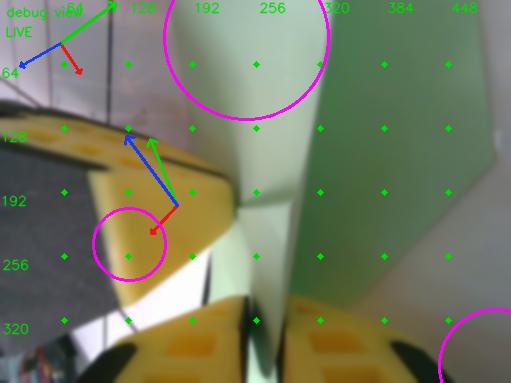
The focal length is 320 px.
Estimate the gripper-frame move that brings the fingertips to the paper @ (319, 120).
right: 0.6in, up: 2.1in, forward: 0.6in
